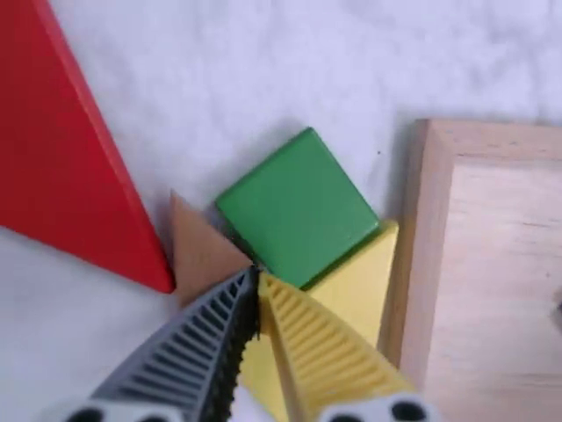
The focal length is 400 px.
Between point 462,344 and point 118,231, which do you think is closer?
point 118,231

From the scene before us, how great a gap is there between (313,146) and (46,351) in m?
0.101

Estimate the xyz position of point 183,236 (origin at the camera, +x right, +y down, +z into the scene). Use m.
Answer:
(-0.028, 0.007, 0.111)

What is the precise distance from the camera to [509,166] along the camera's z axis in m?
0.122

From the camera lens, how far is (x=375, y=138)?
0.392ft

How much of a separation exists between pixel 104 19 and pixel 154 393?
0.094m

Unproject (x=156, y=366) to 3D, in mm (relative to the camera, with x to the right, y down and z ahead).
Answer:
(-27, 33, 85)

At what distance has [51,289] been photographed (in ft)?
0.387

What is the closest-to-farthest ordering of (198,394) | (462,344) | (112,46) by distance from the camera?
(198,394) → (112,46) → (462,344)

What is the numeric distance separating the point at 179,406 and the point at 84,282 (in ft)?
0.195

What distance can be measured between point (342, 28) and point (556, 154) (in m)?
0.072

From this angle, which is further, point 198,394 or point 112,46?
point 112,46

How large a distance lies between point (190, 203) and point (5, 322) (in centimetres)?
6.6

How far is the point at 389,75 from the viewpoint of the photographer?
0.116 m

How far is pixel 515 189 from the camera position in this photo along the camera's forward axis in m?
0.124

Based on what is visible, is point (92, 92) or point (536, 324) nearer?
point (92, 92)

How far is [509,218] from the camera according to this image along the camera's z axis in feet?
0.414

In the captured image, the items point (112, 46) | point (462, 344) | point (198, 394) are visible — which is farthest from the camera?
point (462, 344)

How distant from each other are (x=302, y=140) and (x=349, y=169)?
0.78 inches

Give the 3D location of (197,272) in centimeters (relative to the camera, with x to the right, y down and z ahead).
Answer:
(-2.4, 1.8, 11.4)

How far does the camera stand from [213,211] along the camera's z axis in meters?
0.118

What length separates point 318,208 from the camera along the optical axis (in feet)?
0.370

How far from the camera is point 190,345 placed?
0.302ft
